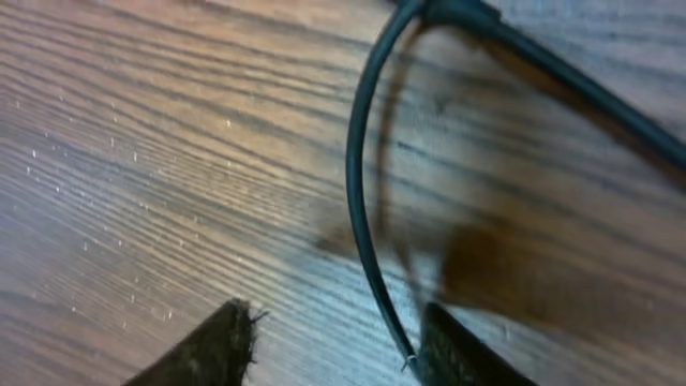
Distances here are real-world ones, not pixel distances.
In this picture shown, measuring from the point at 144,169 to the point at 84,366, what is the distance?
131 millimetres

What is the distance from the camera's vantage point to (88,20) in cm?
13.0

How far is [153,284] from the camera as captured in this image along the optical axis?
0.151 meters

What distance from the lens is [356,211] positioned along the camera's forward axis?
0.338 feet

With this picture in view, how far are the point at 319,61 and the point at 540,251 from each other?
8.1 centimetres

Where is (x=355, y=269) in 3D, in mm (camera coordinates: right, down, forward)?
(5, 26, 114)

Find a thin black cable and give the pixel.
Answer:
(357, 183)

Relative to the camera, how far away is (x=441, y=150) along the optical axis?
3.76 inches

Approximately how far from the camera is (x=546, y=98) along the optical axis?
0.084 metres

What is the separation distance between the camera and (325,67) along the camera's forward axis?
10.2 cm

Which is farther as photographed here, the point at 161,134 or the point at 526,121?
the point at 161,134

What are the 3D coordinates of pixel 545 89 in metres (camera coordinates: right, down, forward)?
(0.050, -0.025, 0.084)

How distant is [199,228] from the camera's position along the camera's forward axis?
134 millimetres

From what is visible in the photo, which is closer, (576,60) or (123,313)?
(576,60)

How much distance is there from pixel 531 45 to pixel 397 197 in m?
0.051

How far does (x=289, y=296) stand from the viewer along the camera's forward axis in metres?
0.126

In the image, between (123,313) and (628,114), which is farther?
(123,313)

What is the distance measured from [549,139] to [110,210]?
16.6 cm
